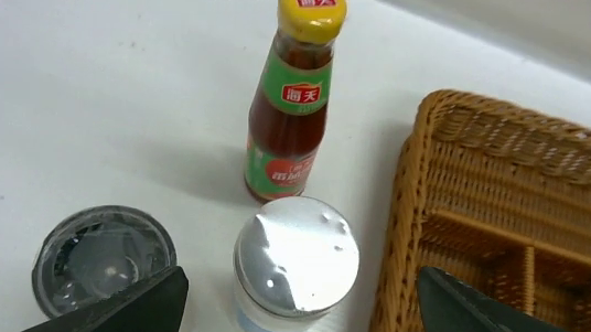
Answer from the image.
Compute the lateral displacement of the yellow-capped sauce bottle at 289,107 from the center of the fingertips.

It's 9 mm to the left.

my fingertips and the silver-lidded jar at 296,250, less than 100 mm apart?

Yep

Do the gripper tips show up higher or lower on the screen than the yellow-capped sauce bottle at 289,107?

The gripper tips are lower in the picture.

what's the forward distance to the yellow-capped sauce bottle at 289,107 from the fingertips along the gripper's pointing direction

131 mm forward.

